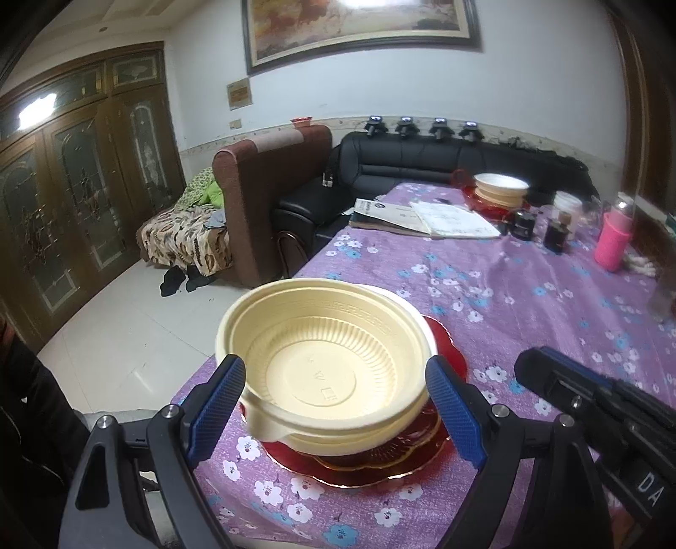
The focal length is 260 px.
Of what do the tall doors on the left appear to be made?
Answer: Brown wood with glass panels
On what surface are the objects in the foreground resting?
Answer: They are resting on a table covered with a purple flowered cloth.
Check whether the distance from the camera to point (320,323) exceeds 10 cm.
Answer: Yep
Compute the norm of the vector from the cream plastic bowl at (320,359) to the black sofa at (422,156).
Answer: approx 151.7 cm
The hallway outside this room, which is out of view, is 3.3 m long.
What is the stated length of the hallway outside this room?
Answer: 3.3 m
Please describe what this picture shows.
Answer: A gripper is positioned around cream bowls on a red dish, with a cloth-covered table, sofas and a framed painting in the room beyond.
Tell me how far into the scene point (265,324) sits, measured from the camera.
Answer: Close to 20.4 cm.
